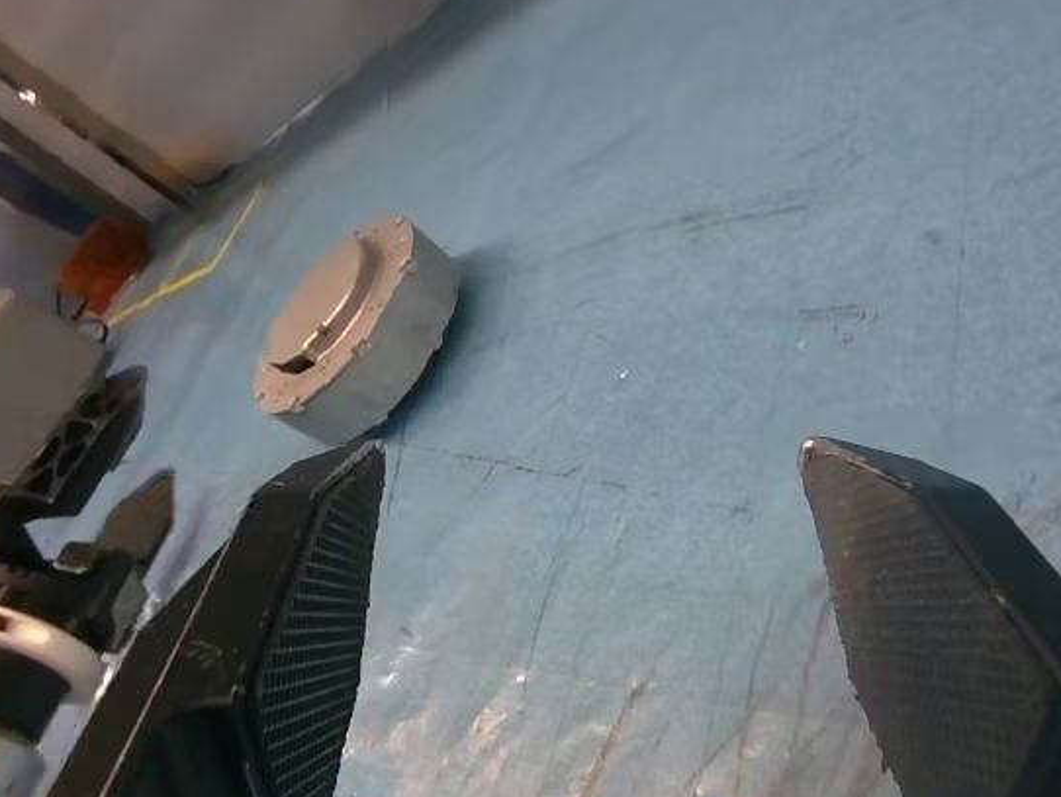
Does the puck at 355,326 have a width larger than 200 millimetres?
no
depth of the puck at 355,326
approx. 282 millimetres
